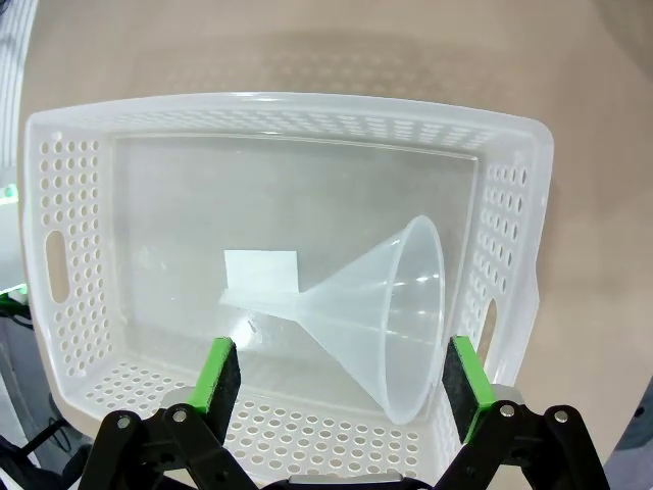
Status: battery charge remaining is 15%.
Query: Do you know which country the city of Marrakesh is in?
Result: Morocco
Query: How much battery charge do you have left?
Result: 15%
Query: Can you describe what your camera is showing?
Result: A translucent funnel and a small white rectangular piece lie in a white perforated plastic basket, with black and green gripper fingers at the bottom of the view.
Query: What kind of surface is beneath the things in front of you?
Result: They are over a plain, light tan surface.
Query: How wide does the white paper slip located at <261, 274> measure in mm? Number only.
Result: 28
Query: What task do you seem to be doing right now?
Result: Handling a funnel in a basket
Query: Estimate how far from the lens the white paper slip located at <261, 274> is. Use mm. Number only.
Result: 241
